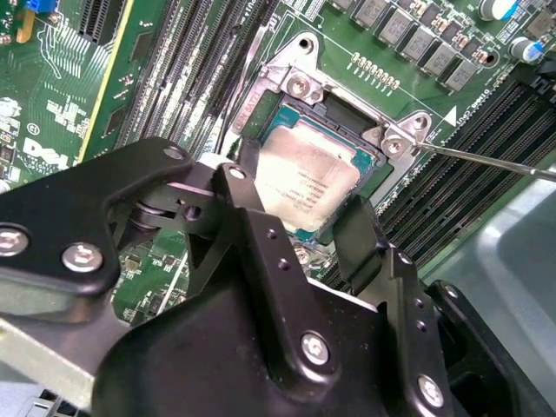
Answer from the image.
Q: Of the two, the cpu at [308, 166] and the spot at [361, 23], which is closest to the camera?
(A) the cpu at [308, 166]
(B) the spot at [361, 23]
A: (B)
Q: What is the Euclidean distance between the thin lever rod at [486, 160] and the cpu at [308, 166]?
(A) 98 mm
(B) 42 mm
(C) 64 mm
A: (C)
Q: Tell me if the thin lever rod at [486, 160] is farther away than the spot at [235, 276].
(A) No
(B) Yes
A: (B)
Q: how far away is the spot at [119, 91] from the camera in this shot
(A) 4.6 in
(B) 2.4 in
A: (A)
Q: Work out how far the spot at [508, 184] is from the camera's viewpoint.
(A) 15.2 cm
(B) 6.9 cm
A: (A)
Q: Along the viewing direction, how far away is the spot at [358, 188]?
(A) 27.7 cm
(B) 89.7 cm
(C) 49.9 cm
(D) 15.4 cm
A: (D)
